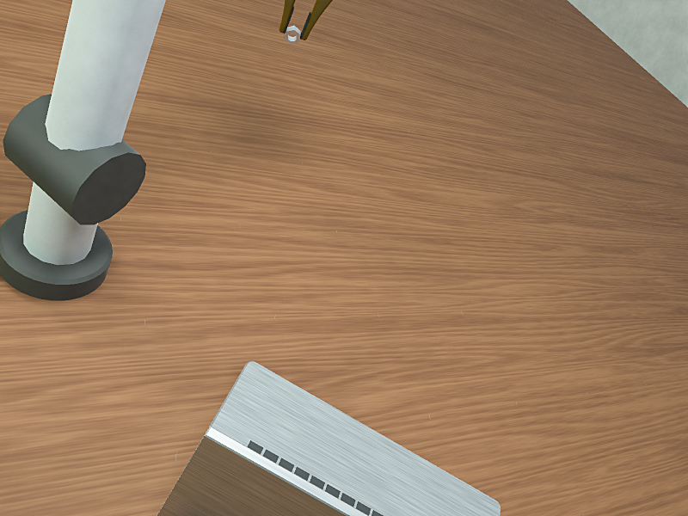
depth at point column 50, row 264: 27 inches
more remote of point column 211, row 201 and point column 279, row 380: point column 211, row 201
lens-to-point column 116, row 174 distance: 24 inches
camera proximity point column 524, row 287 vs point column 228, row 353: point column 228, row 353
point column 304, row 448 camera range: 27 inches
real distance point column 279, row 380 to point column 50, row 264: 11 inches
